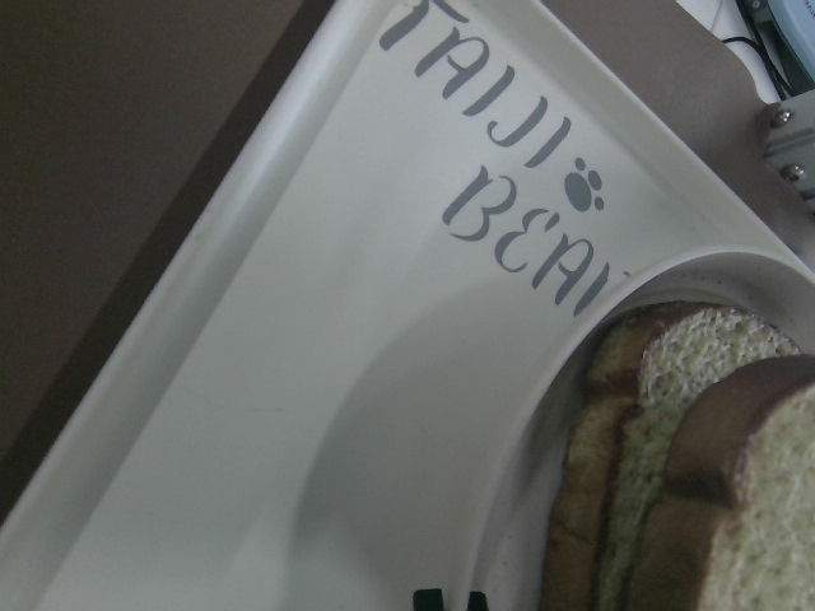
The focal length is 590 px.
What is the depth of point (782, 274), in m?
0.195
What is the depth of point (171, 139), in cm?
15.3
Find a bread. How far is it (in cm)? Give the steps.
Pixel: (669, 350)
Edge pixels: (544, 571), (726, 308)
Span in pixels = sqrt((726 - 544)^2 + (571 - 308)^2) = 320 px
Actual span: about 9.2 cm
Distance = focal length * actual span / span in pixels = 590 * 9.2 / 320 = 17.0 cm
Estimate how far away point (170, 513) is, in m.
0.142
